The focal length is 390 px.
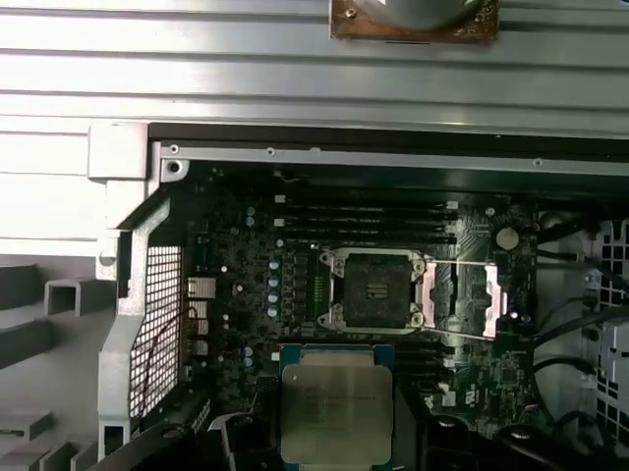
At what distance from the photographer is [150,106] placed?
0.372 m

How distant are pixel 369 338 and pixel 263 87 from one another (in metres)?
0.253

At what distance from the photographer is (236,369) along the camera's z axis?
34.8 centimetres

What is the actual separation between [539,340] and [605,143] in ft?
0.637

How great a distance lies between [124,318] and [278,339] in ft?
0.524

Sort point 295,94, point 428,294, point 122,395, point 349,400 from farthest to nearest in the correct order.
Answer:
point 295,94 > point 428,294 > point 122,395 > point 349,400

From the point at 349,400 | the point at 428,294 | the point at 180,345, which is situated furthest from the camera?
the point at 428,294

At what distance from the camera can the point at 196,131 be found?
0.654 feet

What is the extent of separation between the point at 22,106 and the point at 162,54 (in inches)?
5.72

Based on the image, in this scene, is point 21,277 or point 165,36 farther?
point 165,36

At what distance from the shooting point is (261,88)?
14.64 inches

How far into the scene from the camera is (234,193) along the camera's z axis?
346 millimetres

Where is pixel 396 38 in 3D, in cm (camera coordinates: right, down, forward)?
(8.0, -19.1, 36.8)

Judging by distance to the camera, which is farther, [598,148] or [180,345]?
[180,345]

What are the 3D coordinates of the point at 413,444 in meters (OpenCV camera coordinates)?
(0.030, 0.061, 0.115)

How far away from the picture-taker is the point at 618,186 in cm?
24.7

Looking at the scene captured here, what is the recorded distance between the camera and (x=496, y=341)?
1.143 feet

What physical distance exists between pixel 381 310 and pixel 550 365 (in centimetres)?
16.9

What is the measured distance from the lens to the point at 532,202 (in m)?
0.346

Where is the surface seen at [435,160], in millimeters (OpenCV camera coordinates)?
(63, -41, 199)

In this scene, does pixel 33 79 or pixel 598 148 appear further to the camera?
pixel 33 79

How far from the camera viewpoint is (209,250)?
0.347m

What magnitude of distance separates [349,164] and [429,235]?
0.562 feet
